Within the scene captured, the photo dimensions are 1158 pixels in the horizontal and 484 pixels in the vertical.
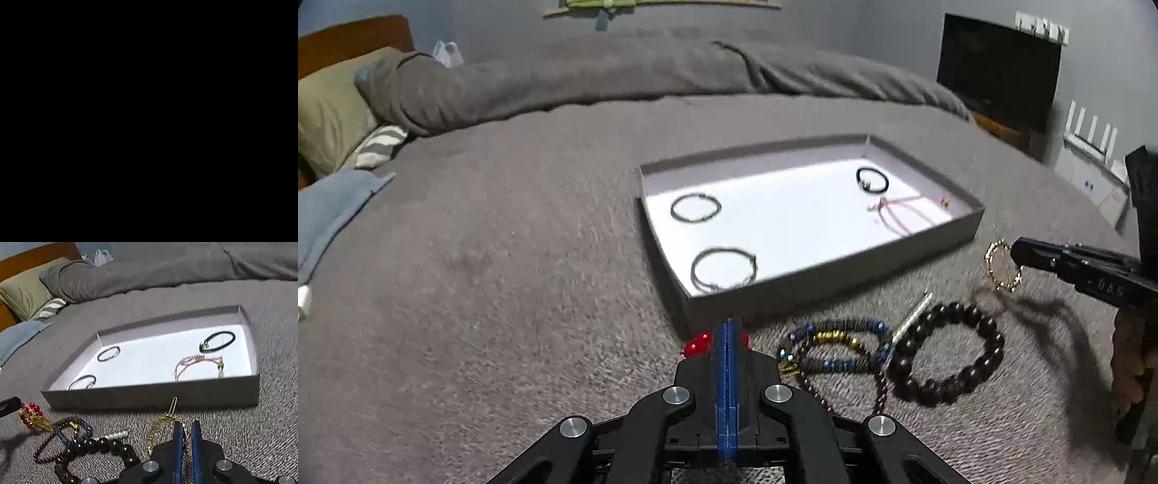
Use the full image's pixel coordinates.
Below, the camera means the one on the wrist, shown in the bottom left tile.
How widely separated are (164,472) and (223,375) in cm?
16.6

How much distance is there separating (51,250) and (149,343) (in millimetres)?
1646

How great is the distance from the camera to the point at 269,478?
3.91 inches

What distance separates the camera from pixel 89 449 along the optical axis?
18.4cm

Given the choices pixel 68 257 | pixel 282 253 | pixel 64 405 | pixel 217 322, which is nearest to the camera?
pixel 64 405

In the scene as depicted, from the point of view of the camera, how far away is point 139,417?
0.205m

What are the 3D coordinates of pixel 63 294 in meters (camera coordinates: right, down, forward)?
(-0.522, -0.411, 1.061)

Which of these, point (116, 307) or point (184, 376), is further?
point (116, 307)

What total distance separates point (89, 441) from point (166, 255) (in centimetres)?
112.2

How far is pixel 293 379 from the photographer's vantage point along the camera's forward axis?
171mm

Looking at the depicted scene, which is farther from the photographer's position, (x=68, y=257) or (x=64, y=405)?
(x=68, y=257)

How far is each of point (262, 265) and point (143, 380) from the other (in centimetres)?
59.1

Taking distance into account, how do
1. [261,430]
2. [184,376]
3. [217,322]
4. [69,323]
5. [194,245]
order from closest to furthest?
[261,430] < [184,376] < [217,322] < [69,323] < [194,245]

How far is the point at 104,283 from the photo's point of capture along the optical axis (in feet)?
3.002

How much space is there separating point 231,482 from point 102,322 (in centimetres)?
56.9

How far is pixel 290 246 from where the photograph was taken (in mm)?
801

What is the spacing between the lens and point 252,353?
0.203 m

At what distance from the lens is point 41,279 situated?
1.090 meters

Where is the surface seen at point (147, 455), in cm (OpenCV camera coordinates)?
(-0.3, 8.0, 16.0)

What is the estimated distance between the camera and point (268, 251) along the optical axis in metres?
0.538

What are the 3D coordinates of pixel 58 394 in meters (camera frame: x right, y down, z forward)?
(-0.125, 0.039, 0.250)

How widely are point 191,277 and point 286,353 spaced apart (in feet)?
1.833
